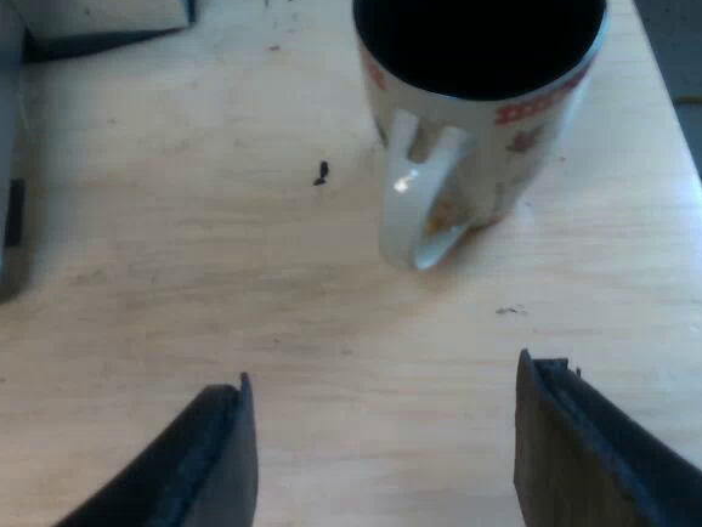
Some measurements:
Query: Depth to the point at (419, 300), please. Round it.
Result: I'd estimate 12 inches.
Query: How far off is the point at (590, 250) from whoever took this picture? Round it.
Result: I'd say 12 inches.
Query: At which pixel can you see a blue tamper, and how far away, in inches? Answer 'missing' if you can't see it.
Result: missing
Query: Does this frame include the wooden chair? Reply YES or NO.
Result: NO.
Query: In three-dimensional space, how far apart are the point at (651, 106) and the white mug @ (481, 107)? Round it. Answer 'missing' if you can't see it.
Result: roughly 6 inches
